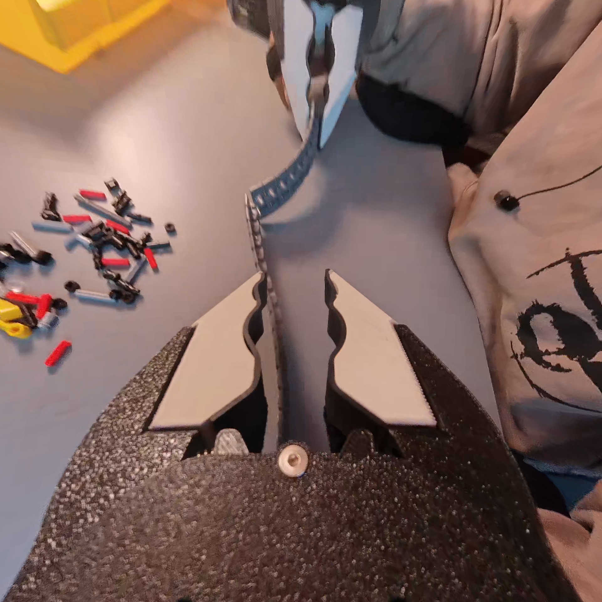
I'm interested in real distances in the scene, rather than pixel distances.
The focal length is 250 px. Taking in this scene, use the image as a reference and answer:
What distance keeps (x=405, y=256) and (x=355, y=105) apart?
231 mm

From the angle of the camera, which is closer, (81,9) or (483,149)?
(81,9)

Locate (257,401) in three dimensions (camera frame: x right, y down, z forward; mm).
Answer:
(-12, 29, 73)

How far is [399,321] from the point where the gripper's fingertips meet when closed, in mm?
127

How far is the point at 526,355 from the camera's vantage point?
226mm

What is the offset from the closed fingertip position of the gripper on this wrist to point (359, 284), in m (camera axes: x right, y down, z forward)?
(0.055, -0.001, 0.085)

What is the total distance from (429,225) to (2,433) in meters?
0.385

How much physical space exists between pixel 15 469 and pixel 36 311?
0.088 meters

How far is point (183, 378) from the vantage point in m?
0.074

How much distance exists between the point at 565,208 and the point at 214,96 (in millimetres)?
355

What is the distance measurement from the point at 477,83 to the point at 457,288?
28.3 cm

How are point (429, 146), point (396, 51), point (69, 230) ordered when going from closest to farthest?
1. point (69, 230)
2. point (396, 51)
3. point (429, 146)

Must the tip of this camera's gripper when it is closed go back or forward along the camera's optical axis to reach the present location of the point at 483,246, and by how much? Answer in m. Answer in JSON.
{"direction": "forward", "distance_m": 0.099}

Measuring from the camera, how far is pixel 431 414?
0.065m

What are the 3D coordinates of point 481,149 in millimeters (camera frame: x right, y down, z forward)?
(313, -263, 438)

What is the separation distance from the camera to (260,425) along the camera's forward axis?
0.562 ft

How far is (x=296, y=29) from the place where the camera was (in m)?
0.207

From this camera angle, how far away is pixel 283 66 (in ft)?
0.703

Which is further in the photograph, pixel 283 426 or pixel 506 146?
pixel 506 146

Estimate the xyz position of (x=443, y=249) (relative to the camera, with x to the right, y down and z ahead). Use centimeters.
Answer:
(16.1, -5.8, 28.6)

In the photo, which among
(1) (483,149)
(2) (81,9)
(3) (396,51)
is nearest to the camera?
(2) (81,9)

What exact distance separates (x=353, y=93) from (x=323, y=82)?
0.172 feet

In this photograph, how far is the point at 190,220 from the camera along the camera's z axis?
0.214 m

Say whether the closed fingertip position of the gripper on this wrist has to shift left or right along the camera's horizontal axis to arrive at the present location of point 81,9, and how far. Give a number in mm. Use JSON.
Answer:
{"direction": "left", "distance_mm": 178}

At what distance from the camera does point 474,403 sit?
68mm

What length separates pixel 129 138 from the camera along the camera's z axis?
0.226 metres

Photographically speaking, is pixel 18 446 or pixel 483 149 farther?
pixel 483 149
